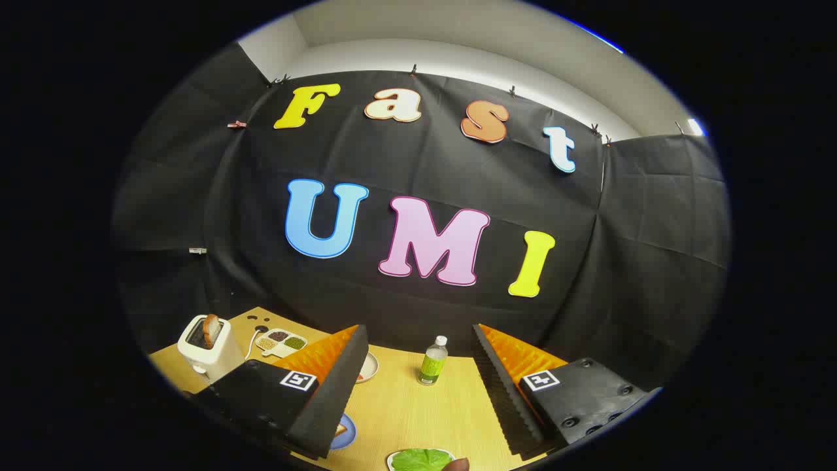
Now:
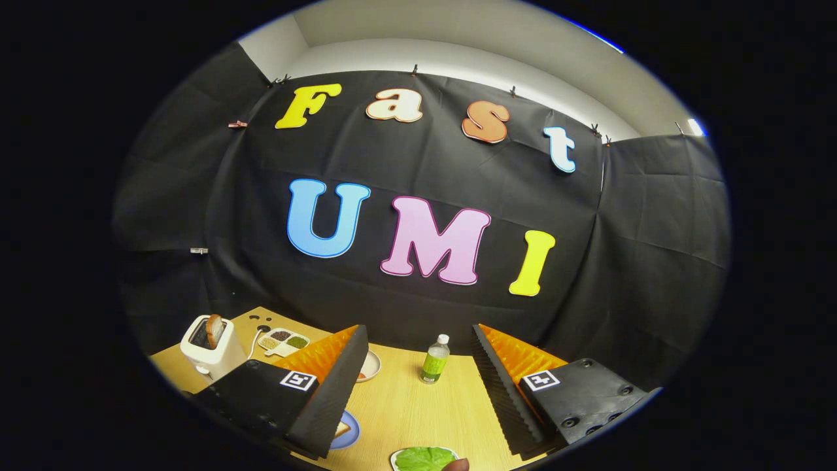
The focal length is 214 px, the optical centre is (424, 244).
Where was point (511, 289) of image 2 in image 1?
[510, 290]
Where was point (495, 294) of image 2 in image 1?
[495, 295]
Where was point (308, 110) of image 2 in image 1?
[307, 110]
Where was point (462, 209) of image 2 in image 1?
[461, 209]
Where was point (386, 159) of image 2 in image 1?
[384, 159]
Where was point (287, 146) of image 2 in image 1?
[285, 146]
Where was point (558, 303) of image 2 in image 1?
[558, 304]
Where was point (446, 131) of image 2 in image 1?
[445, 131]
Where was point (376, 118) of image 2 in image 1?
[374, 118]
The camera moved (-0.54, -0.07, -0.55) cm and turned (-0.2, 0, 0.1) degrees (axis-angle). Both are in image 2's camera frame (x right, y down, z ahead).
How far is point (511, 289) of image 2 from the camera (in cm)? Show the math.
Match in image 1: (510, 290)
Lens distortion: too large to triangulate
Depth by eye ≈ 79.3 cm
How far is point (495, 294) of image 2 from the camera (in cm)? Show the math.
Match in image 1: (495, 295)
Lens distortion: too large to triangulate
Depth by eye ≈ 78.5 cm
